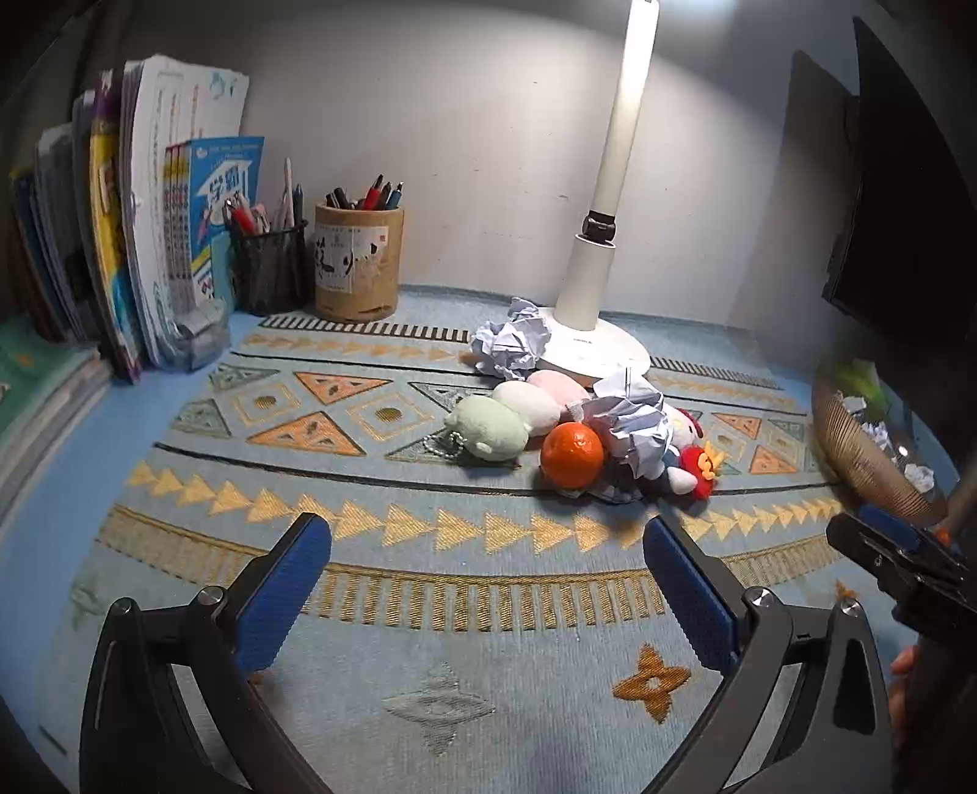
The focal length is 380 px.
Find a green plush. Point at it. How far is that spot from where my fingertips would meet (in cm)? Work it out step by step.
Where the fingertips would meet: at (483, 505), depth ≈ 13.1 cm
Green plush: at (490, 428), depth ≈ 22.7 cm
Ahead = object depth - fingertip depth = 22.7 - 13.1 = 9.6 cm
Right of the fingertips ≈ 0.4 cm
Down from the fingertips ≈ -2.2 cm
Distance = √(ahead² + right² + down²) = √(9.6² + 0.4² + (-2.2)²) = 9.9 cm
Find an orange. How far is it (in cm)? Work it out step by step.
Pixel: (571, 458)
Edge pixels: (566, 488), (578, 423)
Apparent size = √((578 - 566)² + (488 - 423)²) = 66 px
Real size ≈ 3.8 cm
Distance from the camera = focal length · real size / apparent size = 380 · 3.8 / 66 = 21.9 cm
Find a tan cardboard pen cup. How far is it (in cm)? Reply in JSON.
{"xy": [354, 244], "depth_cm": 32.2}
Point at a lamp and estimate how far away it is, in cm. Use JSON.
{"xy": [585, 346], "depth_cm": 37.1}
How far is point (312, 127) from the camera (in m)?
0.31
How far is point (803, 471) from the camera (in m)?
0.28
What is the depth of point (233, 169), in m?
0.27
